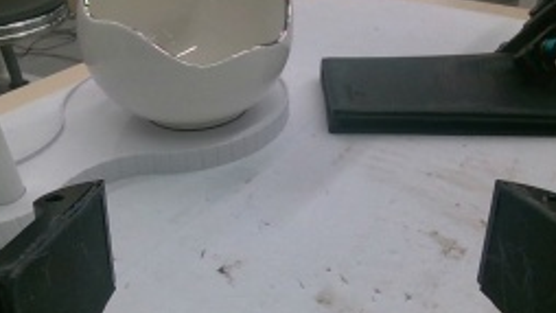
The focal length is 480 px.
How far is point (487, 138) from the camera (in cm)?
32.9
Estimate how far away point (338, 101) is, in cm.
33.6
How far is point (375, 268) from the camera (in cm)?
23.6
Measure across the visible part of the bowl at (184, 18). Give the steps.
True size ~ 12.4 cm
Edge pixels: (79, 35), (290, 35)
Apparent size = 290 - 79 = 211 px
